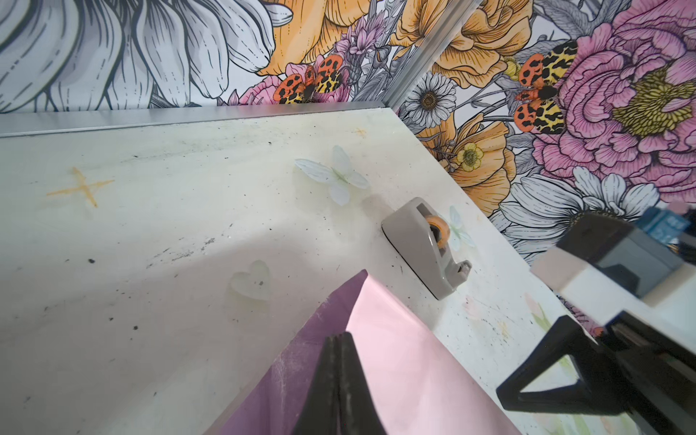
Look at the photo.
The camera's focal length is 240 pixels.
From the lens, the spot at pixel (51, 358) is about 12.8 centimetres away.
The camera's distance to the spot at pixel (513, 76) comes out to 51.4 centimetres.
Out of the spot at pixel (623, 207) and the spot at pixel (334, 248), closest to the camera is the spot at pixel (334, 248).
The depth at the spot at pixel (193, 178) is 22.7 centimetres.
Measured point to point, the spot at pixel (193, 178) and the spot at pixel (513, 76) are 62.5 centimetres apart.
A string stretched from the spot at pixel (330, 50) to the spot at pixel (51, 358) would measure 42.2 centimetres.
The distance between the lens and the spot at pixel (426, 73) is 60.9 centimetres.
